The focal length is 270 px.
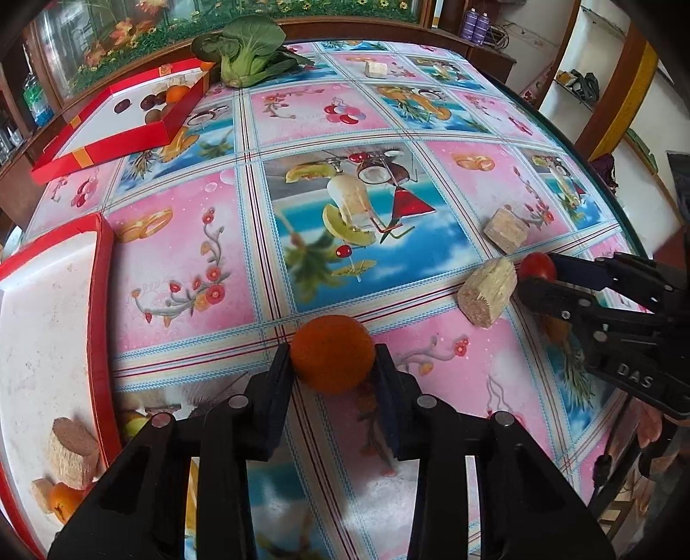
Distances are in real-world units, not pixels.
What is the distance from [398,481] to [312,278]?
0.117 m

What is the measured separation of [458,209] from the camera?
176 mm

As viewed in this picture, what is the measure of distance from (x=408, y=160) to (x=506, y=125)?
8.97 inches

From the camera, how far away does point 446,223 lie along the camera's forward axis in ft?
0.554

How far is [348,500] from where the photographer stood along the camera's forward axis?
3.73 inches

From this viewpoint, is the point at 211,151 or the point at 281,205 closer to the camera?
the point at 281,205

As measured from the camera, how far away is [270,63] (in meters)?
0.253

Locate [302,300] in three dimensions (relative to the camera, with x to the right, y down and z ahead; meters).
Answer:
(-0.016, 0.009, 0.140)

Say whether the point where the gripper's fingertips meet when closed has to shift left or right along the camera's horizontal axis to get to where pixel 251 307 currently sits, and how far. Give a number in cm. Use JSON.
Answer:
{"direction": "left", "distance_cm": 4.3}

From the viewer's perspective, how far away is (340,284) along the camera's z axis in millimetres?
145

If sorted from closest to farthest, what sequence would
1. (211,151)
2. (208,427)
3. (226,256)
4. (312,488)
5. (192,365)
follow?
(208,427)
(312,488)
(192,365)
(226,256)
(211,151)

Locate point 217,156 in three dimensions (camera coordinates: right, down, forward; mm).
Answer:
(-97, -107, 192)

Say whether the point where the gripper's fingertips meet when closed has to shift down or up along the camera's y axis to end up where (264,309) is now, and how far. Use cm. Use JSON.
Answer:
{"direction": "up", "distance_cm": 2.0}

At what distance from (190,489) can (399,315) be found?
0.148m

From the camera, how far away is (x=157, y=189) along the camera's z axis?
6.87 inches

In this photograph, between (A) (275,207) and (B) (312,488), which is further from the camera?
(A) (275,207)

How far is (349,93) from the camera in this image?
0.826ft

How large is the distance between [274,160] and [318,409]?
0.176m

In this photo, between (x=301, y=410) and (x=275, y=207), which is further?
(x=275, y=207)

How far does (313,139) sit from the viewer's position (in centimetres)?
20.3

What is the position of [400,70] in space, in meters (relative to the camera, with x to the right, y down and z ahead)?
(0.110, -0.338, 0.314)

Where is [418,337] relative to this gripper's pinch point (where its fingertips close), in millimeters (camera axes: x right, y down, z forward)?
(46, -6, 3)

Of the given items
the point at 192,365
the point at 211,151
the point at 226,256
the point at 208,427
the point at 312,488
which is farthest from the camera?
the point at 211,151

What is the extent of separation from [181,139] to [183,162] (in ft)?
0.158

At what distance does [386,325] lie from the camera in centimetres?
13.6

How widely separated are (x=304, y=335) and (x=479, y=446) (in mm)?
77

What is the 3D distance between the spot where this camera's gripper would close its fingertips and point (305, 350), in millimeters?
33
